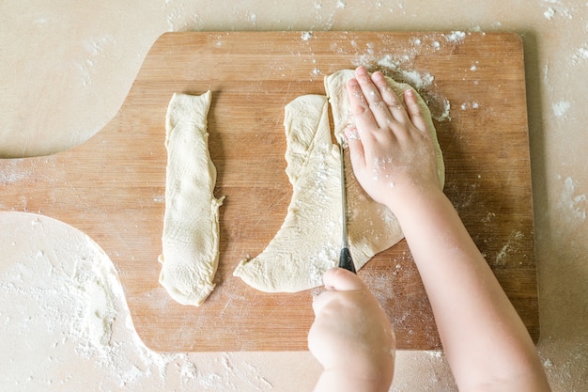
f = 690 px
<question>the rolled dough strip at (189,202), width
Roughly is fine.</question>
<answer>6 cm</answer>
<question>Where along the depth axis is the knife at (344,243), counting from the camera? Roughly is fine.</question>
<answer>67 cm</answer>
<question>I'd like the real length of the dough being cut at (321,199), please. Roughly is fine.</question>
<answer>23 cm</answer>
